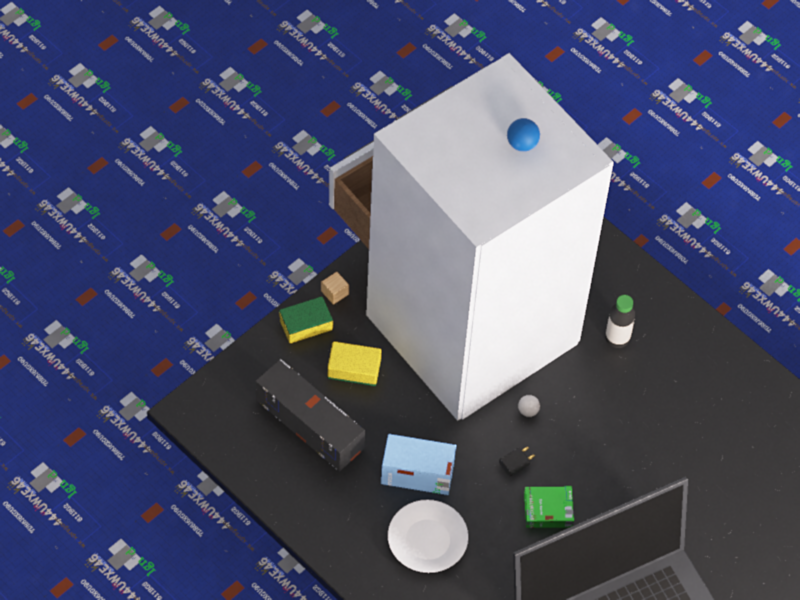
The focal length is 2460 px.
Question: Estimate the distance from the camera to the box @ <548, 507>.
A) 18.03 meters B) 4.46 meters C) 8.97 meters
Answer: B)

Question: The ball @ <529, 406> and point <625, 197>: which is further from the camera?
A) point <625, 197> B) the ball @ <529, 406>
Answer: A)

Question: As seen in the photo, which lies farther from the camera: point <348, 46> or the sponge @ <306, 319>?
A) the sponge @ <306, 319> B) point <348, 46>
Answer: B)

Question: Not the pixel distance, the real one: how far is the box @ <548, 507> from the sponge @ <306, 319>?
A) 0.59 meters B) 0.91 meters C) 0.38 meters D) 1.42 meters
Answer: A)

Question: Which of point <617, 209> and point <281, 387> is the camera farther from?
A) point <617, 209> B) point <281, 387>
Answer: A)

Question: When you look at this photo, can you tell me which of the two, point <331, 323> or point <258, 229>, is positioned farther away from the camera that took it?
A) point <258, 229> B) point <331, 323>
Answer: A)

